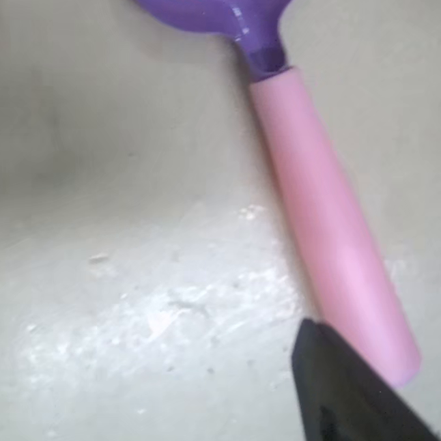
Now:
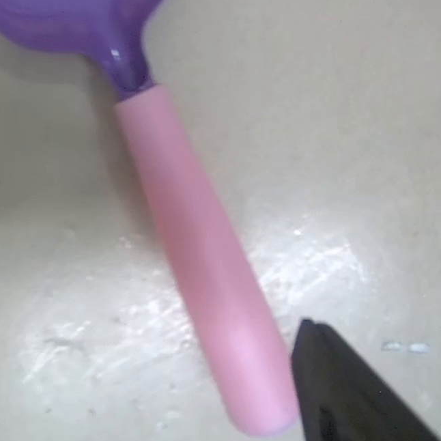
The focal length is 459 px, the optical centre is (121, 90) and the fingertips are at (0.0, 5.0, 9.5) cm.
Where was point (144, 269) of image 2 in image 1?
[263, 238]
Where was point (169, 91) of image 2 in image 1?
[301, 75]
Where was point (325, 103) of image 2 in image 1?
[430, 91]
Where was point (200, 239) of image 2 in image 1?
[324, 212]
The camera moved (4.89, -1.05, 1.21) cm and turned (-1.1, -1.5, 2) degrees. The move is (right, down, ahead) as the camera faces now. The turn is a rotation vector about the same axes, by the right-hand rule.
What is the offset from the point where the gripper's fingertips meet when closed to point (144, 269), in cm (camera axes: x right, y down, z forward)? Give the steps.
Match in image 1: (263, 238)
Lens distortion: small
Corrected for the turn = (263, 238) rotated by (1.1, 1.5, -2) degrees = (280, 224)
Shift in x = 280 - 144 = 136 px
Pixels from centre = 280 - 121 = 159 px
Depth = (focal length * move right - pixels from centre * move ahead) / shift = (459 * 4.89 - 159 * 1.21) / 136 = (2244.51 - 192.39) / 136 = 2052.12 / 136 = 15.1 cm
Right of the camera ~ 0.8 cm
Down from the camera ~ 5.5 cm
Offset = (right, down, depth) - fingertips = (0.8, 5.5, 15.1) - (0.0, 5.0, 9.5) = (0.8, 0.5, 5.6) cm
Would closing now pinch that exact spot? no
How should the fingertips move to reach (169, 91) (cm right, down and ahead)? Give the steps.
Match in image 1: (301, 75)
Lens distortion: small
Corrected for the turn = (301, 75) rotated by (1.1, 1.5, -2) degrees = (314, 59)
Shift in x = 314 - 169 = 145 px
Pixels from centre = 314 - 121 = 193 px
Depth = (focal length * move right - pixels from centre * move ahead) / shift = (459 * 4.89 - 193 * 1.21) / 145 = (2244.51 - 233.53) / 145 = 2010.98 / 145 = 13.9 cm
Right of the camera = (x - centre x) * depth / focal length = (169 - 121) * 13.9 / 459 = 1.5 cm
Down from the camera = (y - centre y) * depth / focal length = (91 - 90) * 13.9 / 459 = 0.0 cm
Offset = (right, down, depth) - fingertips = (1.5, 0.0, 13.9) - (0.0, 5.0, 9.5) = (1.5, -5.0, 4.4) cm
Would closing now pinch that exact spot? no
